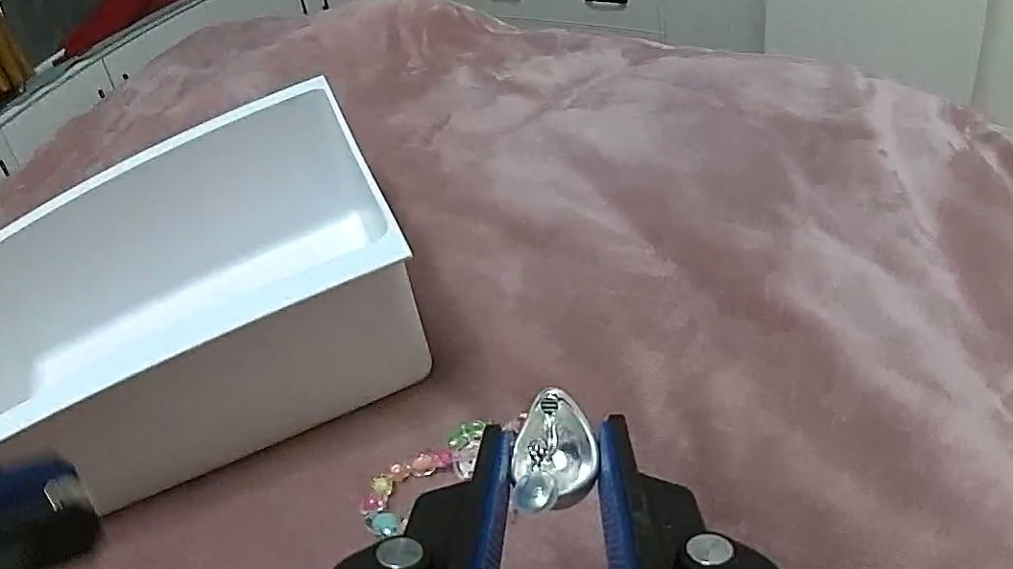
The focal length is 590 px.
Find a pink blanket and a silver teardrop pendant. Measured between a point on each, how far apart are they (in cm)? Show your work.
Pink blanket: at (845, 273), depth ≈ 25.6 cm
Silver teardrop pendant: at (554, 462), depth ≈ 11.9 cm
Difference across the image ≈ 14.4 cm
Depth difference = 25.6 - 11.9 = 13.7 cm
Distance = √(difference across the image² + depth difference²) = √(14.4² + 13.7²) = 19.9 cm
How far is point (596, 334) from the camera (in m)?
0.274
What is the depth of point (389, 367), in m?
0.268
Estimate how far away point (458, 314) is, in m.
0.306
